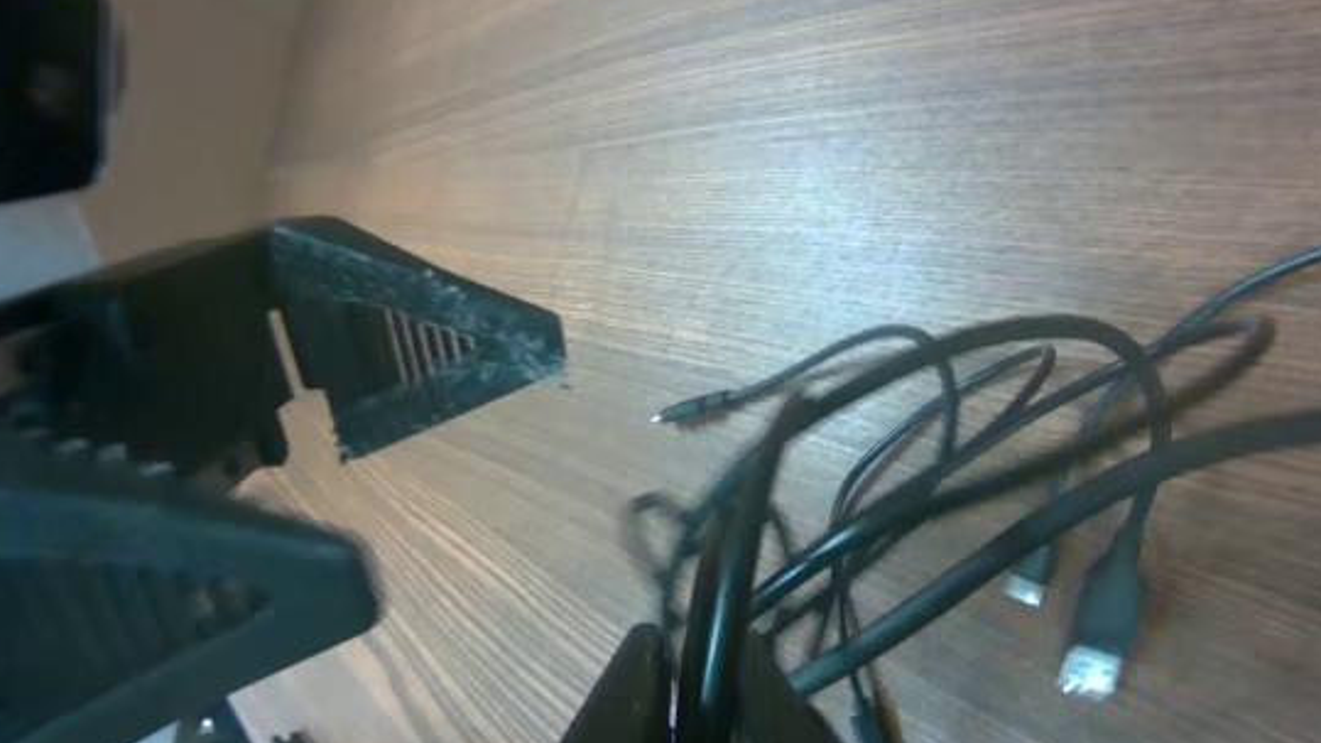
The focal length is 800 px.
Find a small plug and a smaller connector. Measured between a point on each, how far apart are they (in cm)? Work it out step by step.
Small plug: pixel (1106, 626), depth ≈ 22.1 cm
Smaller connector: pixel (687, 410), depth ≈ 35.2 cm
Offset across the image ≈ 13.1 cm
Depth offset = 35.2 − 22.1 = 13.1 cm
Distance = √(offset across the image² + depth offset²) = √(13.1² + 13.1²) = 18.5 cm
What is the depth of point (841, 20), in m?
0.320
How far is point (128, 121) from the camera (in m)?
0.797
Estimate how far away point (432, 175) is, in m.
0.572
